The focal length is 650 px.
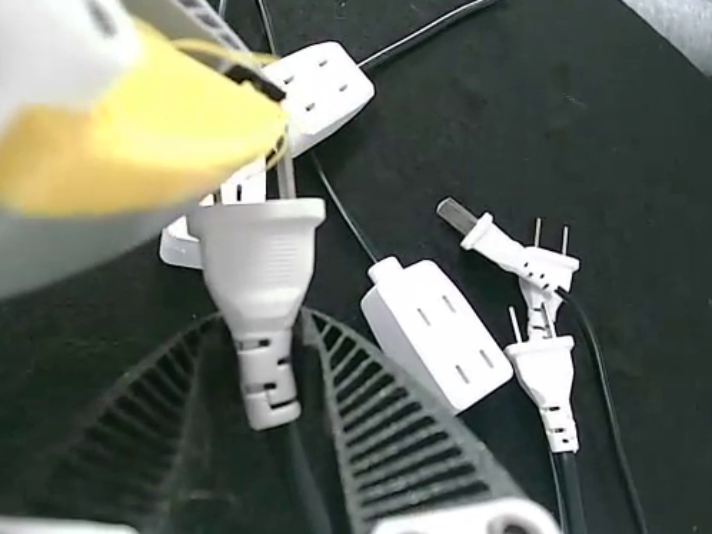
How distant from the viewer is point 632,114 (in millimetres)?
331

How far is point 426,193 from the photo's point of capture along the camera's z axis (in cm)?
25.5

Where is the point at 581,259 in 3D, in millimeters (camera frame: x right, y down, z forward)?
(93, -4, 278)

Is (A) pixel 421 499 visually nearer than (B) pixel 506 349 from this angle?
Yes

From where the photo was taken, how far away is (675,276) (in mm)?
298

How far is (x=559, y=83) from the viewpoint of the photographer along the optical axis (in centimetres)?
31.7

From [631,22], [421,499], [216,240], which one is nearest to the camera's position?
[421,499]

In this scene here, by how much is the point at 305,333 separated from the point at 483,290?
143mm

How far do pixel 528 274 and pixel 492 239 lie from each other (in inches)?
0.76

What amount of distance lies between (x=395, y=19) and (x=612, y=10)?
14.7 centimetres

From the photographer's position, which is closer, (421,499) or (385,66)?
(421,499)

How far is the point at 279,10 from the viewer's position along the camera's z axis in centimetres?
25.8

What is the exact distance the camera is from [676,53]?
0.370 metres

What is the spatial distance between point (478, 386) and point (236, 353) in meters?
0.113

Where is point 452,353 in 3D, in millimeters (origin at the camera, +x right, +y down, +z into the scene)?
(30, 27, 210)

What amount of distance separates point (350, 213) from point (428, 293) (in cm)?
4.3

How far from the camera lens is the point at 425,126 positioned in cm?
26.9

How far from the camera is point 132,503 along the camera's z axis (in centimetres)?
8.2

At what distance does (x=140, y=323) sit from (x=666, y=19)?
0.433 m

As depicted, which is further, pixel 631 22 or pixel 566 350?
pixel 631 22

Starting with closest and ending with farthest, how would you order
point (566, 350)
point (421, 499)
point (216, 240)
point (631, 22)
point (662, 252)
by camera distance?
point (421, 499) < point (216, 240) < point (566, 350) < point (662, 252) < point (631, 22)

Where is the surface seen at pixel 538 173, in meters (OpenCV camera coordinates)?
(0.079, -0.041, 0.286)

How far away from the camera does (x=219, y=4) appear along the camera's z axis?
24.5cm
